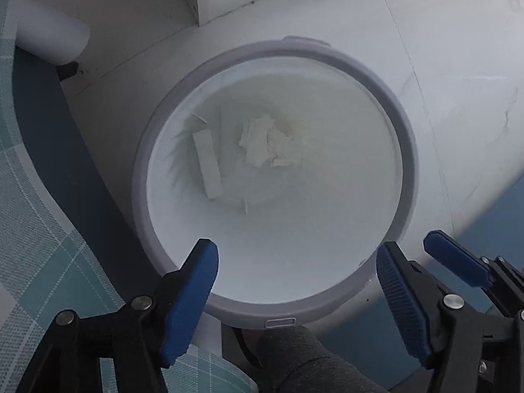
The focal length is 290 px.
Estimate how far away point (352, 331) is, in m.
0.500
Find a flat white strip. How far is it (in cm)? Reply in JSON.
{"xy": [208, 165], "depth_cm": 33.9}
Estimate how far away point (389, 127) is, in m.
0.193
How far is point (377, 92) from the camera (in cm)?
17.5
